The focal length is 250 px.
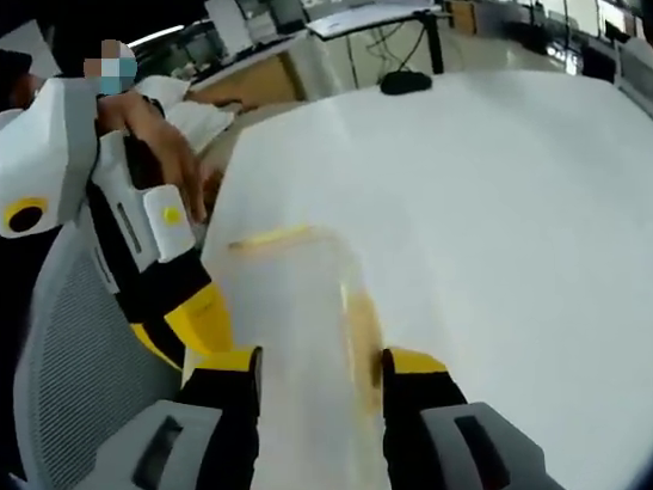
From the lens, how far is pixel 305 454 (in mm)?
139

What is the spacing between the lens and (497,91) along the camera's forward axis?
12.60 inches

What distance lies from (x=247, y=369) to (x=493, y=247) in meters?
0.21

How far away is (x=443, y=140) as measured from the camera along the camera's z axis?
0.915 ft

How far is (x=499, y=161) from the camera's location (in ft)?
0.76

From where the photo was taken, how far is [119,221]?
85 mm

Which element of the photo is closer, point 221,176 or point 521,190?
point 521,190

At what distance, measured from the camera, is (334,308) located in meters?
0.20

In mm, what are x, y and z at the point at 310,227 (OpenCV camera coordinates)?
(-16, -18, 261)

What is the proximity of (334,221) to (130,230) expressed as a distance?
0.640ft

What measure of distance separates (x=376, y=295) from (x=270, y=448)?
153mm

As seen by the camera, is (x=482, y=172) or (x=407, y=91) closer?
(x=482, y=172)

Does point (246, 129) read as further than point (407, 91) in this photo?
Yes

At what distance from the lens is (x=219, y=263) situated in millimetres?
274

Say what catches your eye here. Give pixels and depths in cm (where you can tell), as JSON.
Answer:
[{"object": "yellow latch", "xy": [364, 336], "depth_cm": 18.3}, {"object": "table", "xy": [522, 210], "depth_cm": 19.3}, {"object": "container", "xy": [301, 318], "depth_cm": 20.7}, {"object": "mesh chair", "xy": [62, 366]}]

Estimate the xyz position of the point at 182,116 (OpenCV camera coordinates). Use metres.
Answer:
(-0.497, -0.444, 0.690)

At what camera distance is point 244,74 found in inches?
54.98
